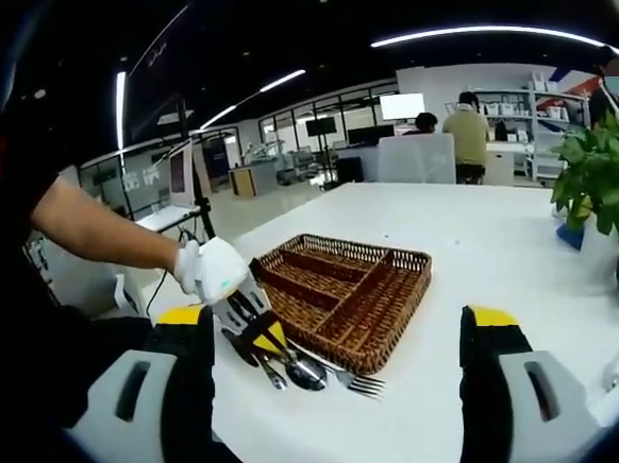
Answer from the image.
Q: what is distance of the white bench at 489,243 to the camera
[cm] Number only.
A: 42.5
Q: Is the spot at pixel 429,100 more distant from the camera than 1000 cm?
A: No
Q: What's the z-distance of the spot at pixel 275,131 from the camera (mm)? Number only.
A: 5829
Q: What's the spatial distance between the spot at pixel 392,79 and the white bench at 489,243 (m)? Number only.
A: 5.742
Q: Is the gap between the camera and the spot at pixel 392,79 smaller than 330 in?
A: Yes
